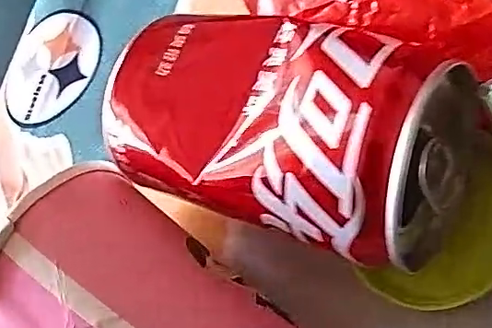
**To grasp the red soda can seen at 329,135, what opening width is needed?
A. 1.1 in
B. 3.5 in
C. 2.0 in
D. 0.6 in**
C

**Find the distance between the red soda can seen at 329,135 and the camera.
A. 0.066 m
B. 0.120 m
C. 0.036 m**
B

